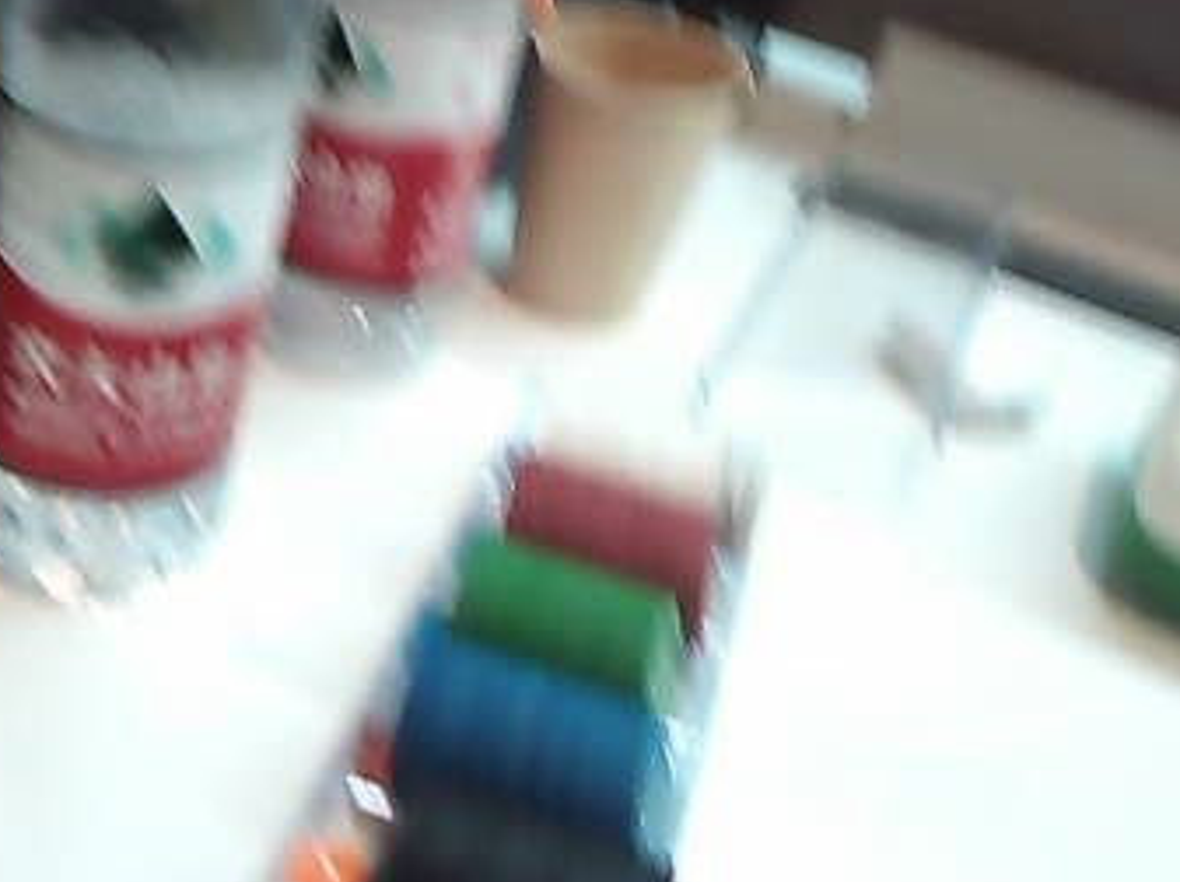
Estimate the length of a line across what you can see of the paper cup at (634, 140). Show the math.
True size ≈ 10.6 cm
Edge pixels: (613, 318), (650, 9)
Size in the image = √((650 − 613)² + (318 − 9)²) = 311 px
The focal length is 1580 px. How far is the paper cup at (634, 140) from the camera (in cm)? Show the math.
Distance = focal length × true size ÷ size in the image = 1580 × 10.6 ÷ 311 = 53.9 cm
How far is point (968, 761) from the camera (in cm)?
40.2
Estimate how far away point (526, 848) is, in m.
0.299
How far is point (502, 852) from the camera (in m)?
0.297
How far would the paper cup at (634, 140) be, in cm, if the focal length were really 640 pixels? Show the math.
Distance = focal length × true size ÷ size in the image = 640 × 10.6 ÷ 311 = 21.8 cm
